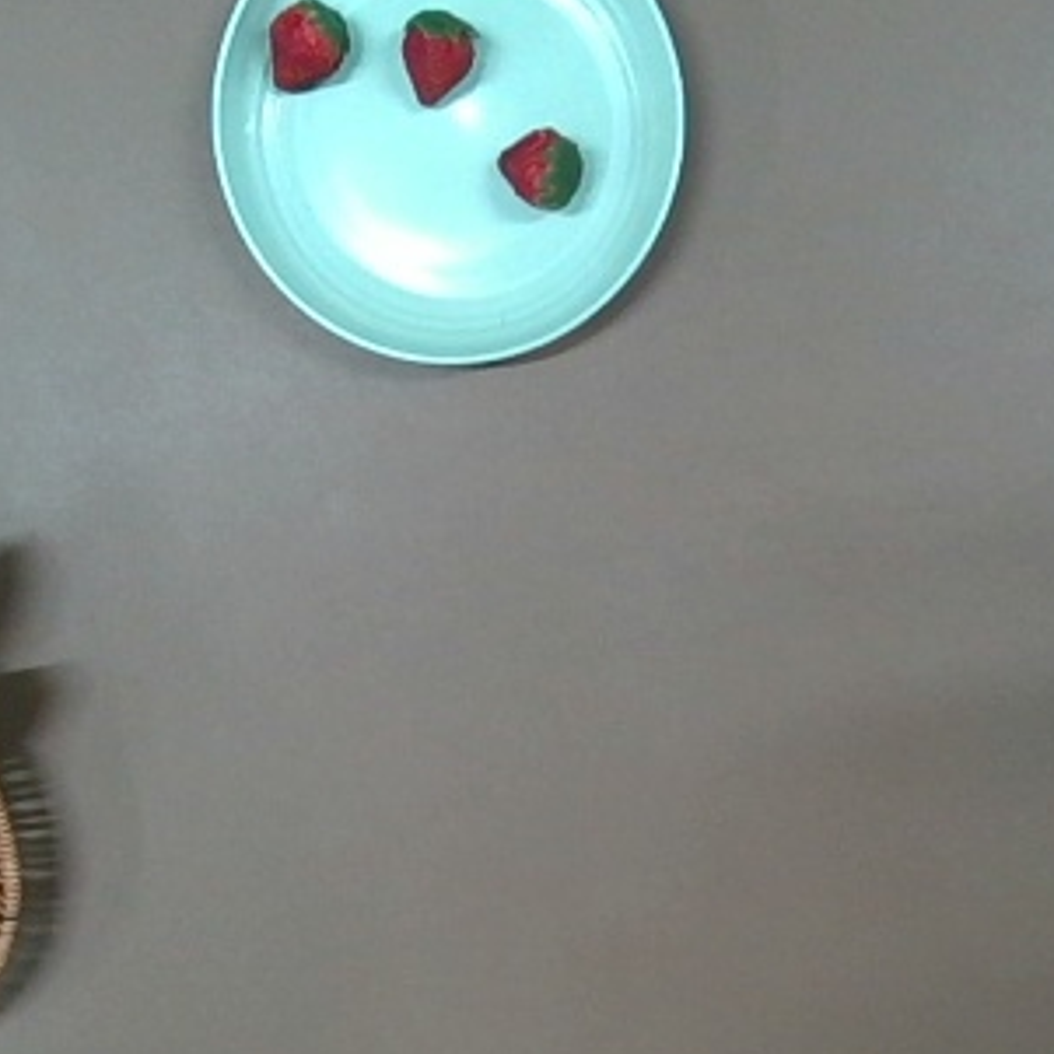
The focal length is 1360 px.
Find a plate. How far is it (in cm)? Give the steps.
Position in the image: (369, 197)
Opposite edges: (215, 117), (684, 117)
Size in the image = 684 - 215 = 469 px
Physical size ≈ 19.8 cm
Distance = focal length · physical size / size in the image = 1360 · 19.8 / 469 = 57.4 cm
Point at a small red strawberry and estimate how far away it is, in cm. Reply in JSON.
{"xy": [439, 40], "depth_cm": 55.3}
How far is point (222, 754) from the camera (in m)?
0.637
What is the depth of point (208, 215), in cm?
59.7
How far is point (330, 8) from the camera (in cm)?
57.4
